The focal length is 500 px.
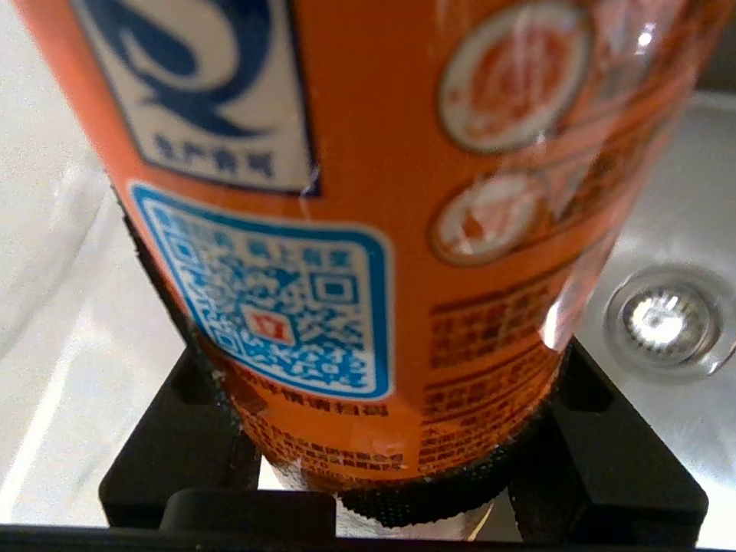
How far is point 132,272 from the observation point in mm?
380

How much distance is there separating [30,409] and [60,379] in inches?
1.24

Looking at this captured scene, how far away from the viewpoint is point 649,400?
0.521m

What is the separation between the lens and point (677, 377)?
51.2 cm

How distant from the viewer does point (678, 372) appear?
513 mm

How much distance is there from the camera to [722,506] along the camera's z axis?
1.568 ft

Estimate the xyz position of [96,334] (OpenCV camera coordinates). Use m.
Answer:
(-0.218, 0.047, 0.383)

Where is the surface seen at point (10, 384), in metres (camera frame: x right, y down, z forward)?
(-0.271, 0.082, 0.356)

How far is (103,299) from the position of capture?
1.235 feet

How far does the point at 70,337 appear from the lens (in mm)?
372

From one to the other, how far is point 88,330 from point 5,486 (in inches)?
5.99

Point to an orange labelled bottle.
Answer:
(376, 192)

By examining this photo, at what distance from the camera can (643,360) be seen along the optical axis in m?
0.530
